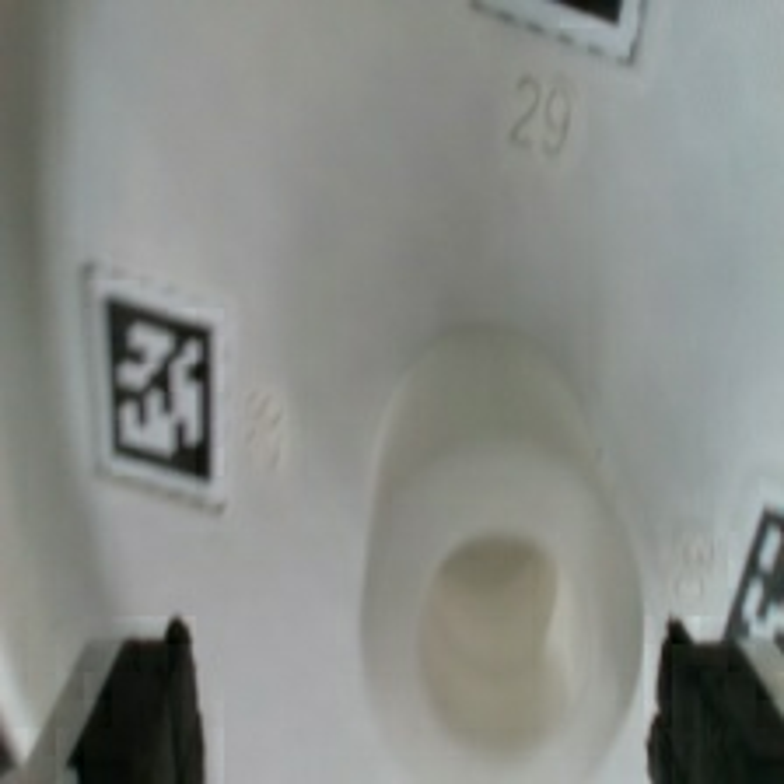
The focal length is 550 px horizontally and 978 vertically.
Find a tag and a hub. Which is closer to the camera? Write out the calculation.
Tag: at (162, 386), depth ≈ 10.8 cm
Hub: at (491, 526), depth ≈ 8.1 cm
Depths: 8.1 < 10.8
Closer: hub
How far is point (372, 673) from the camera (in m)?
0.089
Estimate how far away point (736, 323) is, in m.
0.097
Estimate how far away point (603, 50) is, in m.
0.086
